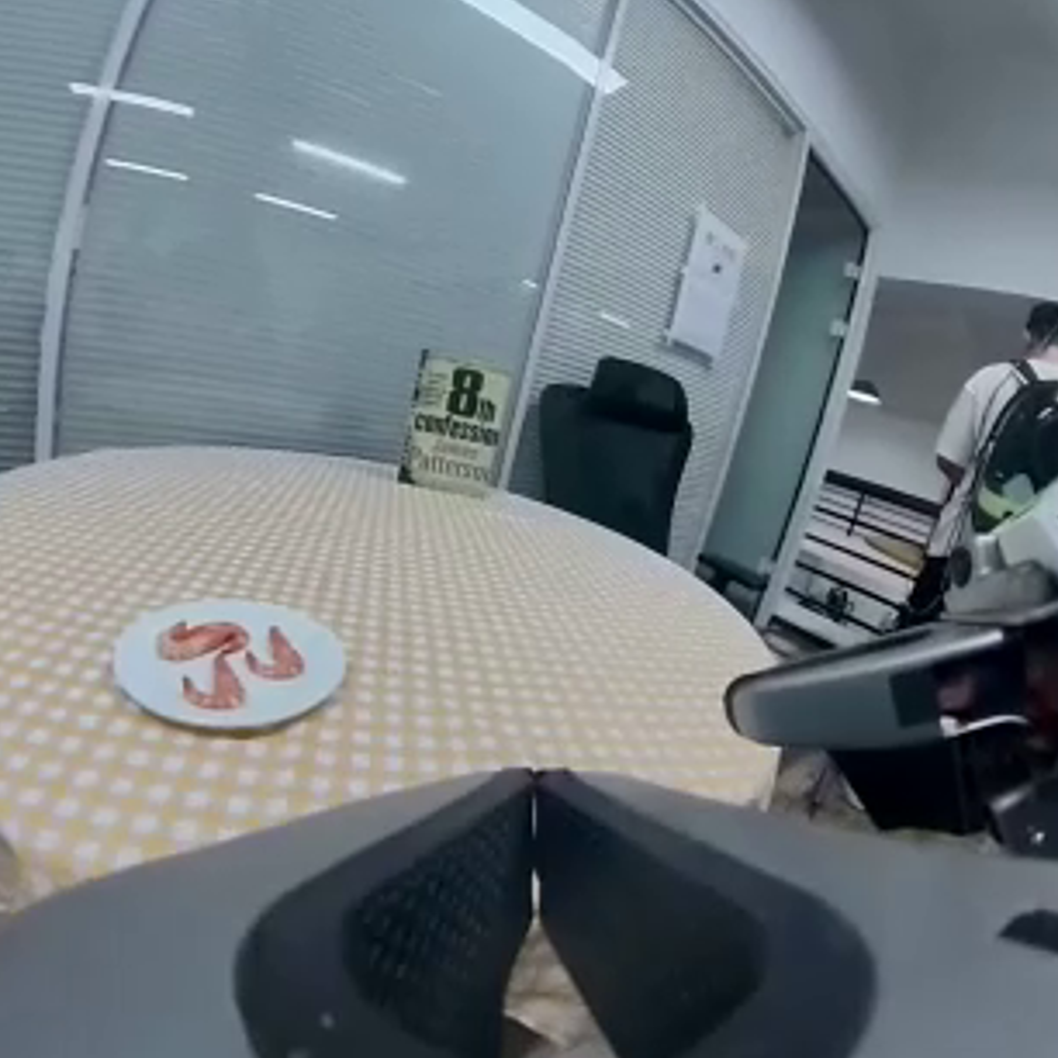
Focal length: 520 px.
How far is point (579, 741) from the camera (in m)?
0.341
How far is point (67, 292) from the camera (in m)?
0.743
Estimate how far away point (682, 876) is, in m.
0.069
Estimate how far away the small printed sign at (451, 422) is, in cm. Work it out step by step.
Actual size ≈ 16.6 cm
Edges: (413, 416), (501, 430)
Size in pixels = sqrt((501 - 413)^2 + (430 - 416)^2) = 89 px
Depth = focal length * actual size / size in pixels = 520 * 16.6 / 89 = 97.0 cm
